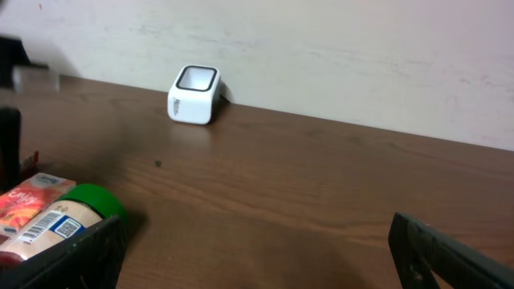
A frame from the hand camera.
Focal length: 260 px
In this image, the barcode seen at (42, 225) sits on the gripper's left.
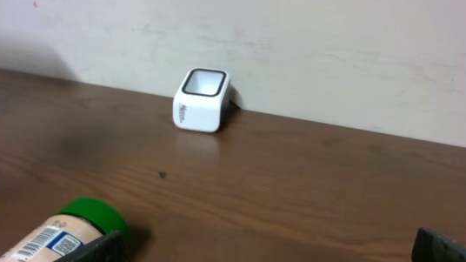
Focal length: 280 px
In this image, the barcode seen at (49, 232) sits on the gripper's left.
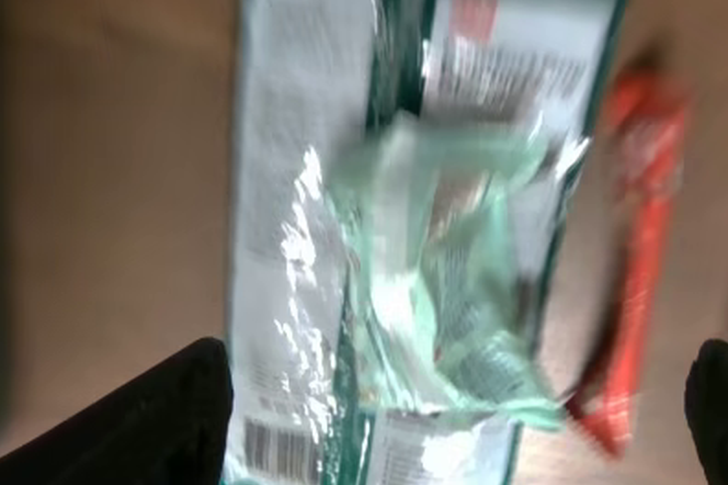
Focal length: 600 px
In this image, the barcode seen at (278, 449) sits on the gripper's left.
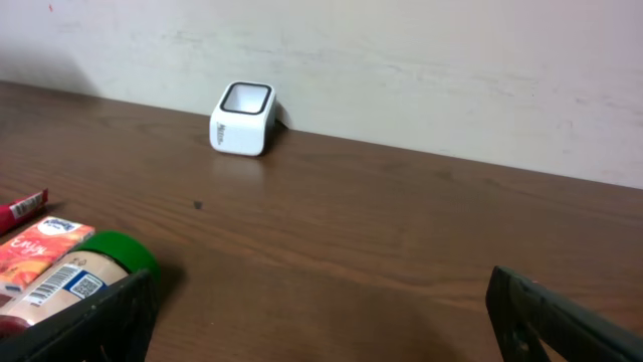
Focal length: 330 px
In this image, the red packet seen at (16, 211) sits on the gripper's left.
